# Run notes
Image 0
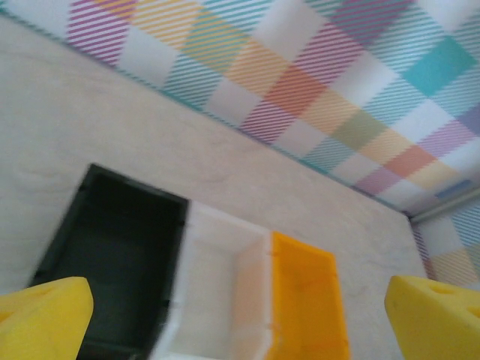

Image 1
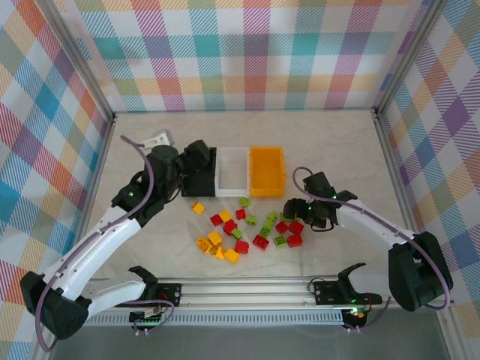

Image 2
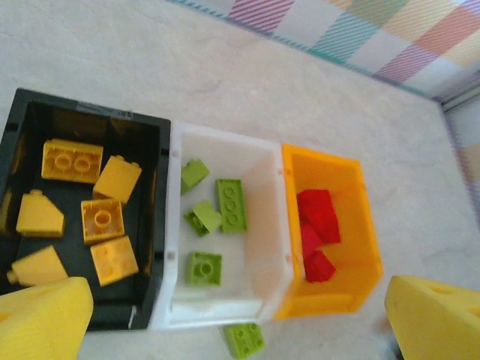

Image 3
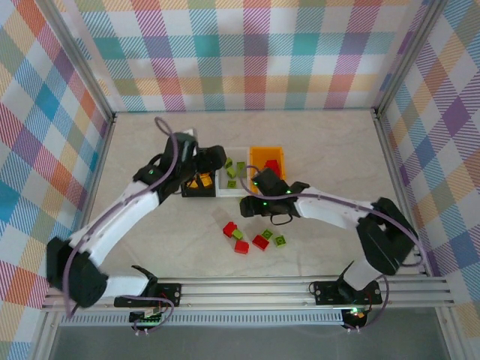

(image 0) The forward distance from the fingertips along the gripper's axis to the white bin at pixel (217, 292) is 22.4 cm.
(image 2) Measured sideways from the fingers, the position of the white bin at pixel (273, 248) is 3.7 cm right.
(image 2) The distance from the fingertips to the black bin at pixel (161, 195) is 16.5 cm.
